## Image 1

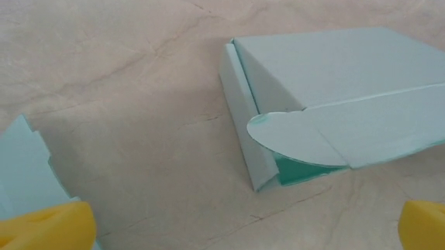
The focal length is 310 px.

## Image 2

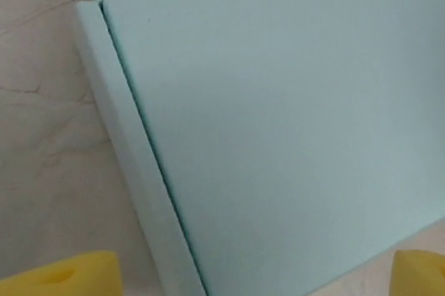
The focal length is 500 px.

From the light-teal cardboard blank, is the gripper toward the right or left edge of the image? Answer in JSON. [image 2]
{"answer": "left"}
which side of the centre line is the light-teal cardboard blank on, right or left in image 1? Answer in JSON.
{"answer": "left"}
